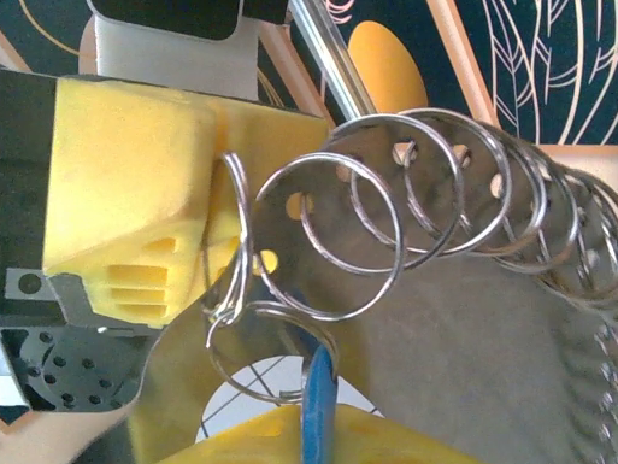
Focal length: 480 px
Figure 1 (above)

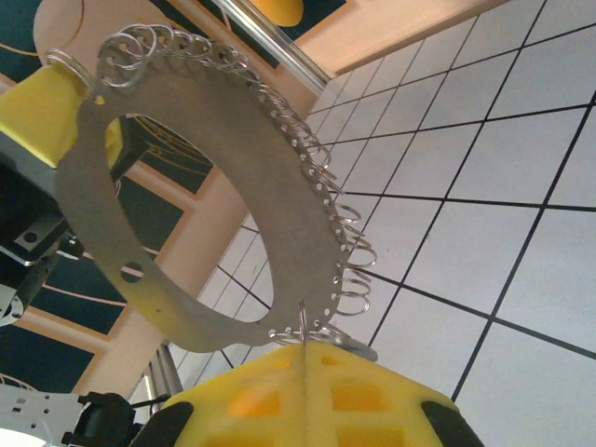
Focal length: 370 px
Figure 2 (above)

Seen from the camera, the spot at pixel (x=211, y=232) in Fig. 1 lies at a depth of 6.9 cm.
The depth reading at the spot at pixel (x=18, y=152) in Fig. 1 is 12.5 cm.
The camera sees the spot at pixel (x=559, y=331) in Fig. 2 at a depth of 24.0 cm.
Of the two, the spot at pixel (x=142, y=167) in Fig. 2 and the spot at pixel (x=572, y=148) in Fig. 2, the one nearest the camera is the spot at pixel (x=572, y=148) in Fig. 2.
